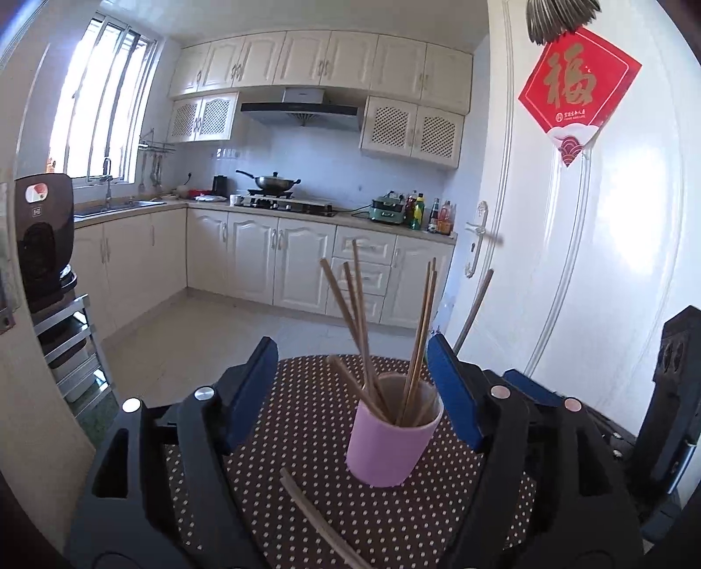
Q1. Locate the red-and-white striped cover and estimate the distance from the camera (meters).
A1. I can't spot any red-and-white striped cover.

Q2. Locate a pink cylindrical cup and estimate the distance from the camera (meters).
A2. column 390, row 442, 0.2m

